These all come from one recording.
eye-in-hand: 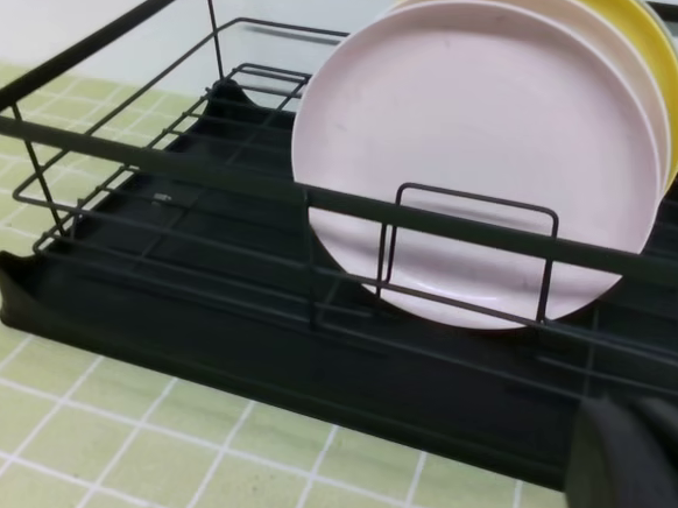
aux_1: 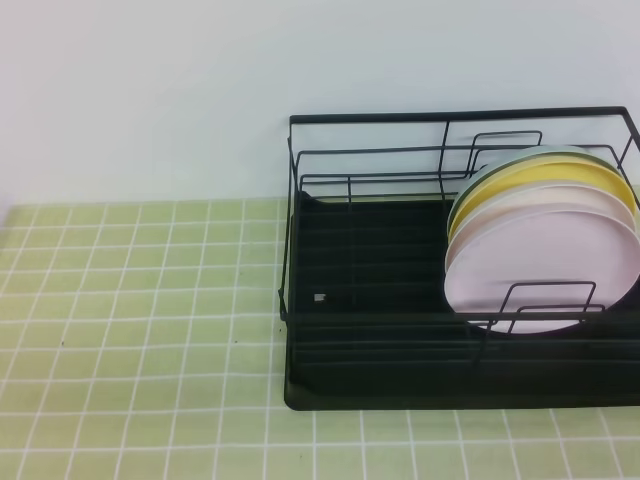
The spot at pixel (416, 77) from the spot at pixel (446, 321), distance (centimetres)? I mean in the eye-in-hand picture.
13.8 cm
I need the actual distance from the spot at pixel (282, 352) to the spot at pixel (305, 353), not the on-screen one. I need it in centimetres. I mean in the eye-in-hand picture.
1.3 cm
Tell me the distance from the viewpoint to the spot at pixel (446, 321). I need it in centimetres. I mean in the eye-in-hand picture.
40.3 cm
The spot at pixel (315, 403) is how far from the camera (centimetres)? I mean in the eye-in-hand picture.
36.5 cm
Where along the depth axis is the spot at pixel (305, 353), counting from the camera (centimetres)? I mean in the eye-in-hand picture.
39.5 cm
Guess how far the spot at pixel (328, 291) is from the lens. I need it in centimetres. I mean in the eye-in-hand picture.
43.1 cm
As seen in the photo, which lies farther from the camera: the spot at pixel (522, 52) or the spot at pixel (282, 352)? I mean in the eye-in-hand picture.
The spot at pixel (282, 352)
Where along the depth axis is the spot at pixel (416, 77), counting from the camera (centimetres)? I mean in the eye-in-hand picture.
35.2 cm
